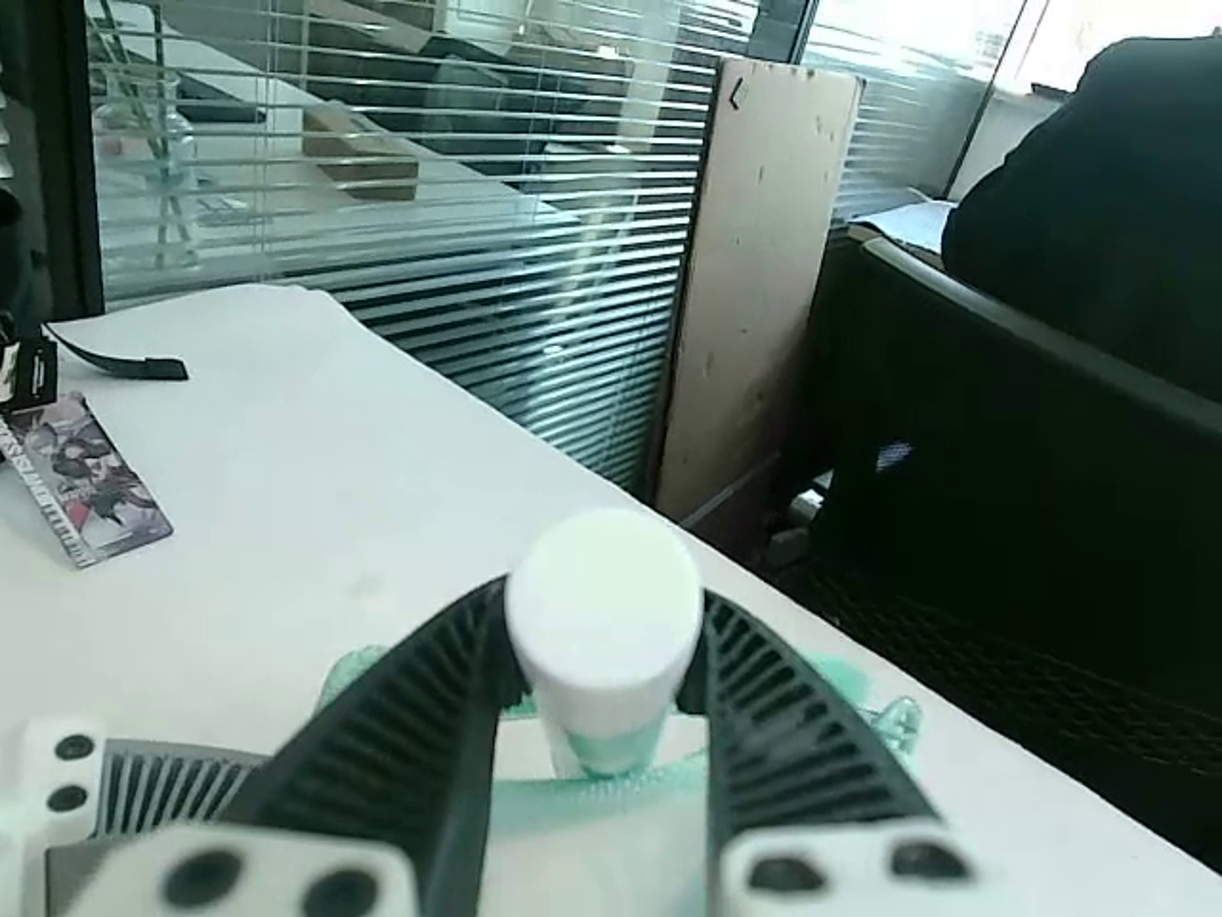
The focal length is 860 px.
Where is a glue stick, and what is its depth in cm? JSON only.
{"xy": [602, 612], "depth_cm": 11.9}
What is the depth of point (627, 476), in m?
1.556
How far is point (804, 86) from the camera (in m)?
1.379
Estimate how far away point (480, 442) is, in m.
0.633
